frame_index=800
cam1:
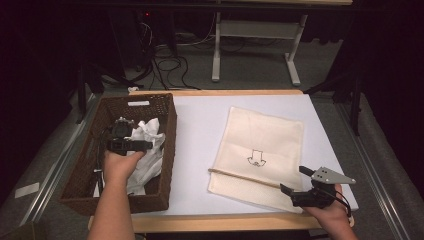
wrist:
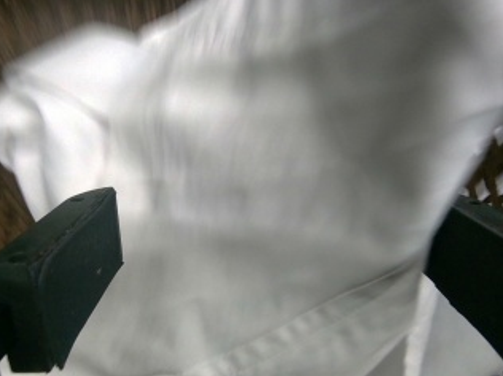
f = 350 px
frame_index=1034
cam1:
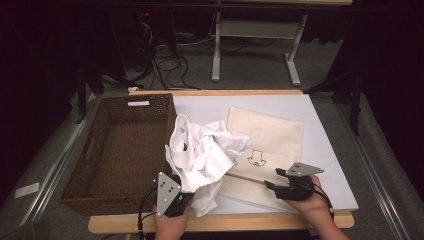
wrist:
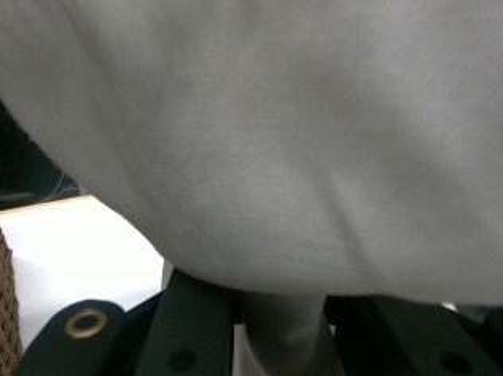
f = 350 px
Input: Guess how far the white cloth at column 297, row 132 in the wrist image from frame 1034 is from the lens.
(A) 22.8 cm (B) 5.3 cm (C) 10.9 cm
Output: (B)
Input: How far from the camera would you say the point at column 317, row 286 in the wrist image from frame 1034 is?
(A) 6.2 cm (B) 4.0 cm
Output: (A)
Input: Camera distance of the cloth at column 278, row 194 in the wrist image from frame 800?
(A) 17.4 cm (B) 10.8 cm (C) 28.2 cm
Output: (A)
